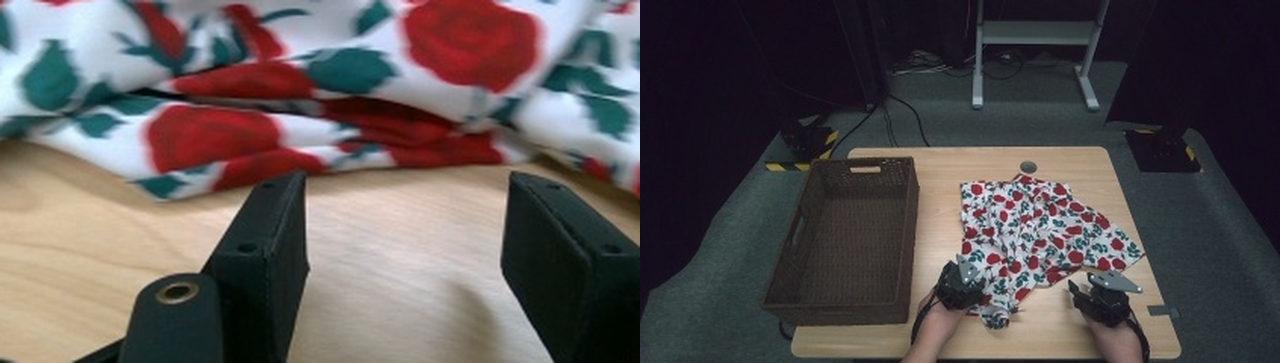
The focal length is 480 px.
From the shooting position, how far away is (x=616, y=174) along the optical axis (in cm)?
11.9

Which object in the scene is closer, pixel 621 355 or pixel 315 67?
pixel 621 355

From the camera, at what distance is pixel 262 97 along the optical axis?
0.457ft

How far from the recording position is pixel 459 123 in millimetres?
135

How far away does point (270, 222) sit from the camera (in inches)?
3.13

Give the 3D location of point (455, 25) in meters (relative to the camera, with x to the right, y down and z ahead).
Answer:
(0.040, -0.046, 0.135)

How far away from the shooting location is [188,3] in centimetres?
14.3

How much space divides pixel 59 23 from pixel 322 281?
0.104m

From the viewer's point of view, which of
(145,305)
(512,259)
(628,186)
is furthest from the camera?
(628,186)

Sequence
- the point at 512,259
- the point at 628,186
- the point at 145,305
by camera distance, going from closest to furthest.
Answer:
1. the point at 145,305
2. the point at 512,259
3. the point at 628,186

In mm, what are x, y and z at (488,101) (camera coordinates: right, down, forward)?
(48, -23, 131)

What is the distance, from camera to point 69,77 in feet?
0.445

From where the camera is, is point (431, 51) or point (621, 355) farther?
point (431, 51)

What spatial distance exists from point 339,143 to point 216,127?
1.33 inches

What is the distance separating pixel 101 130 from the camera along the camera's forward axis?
0.442 feet

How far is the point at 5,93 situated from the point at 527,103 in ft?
0.474

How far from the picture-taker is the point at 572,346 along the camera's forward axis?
0.068 meters

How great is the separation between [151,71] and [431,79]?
0.080 meters

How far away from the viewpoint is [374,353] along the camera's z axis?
109 mm

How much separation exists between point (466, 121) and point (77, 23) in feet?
0.372

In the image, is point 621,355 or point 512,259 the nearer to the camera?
point 621,355

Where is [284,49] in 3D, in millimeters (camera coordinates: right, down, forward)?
(-10, -41, 147)

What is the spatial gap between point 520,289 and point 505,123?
0.063m
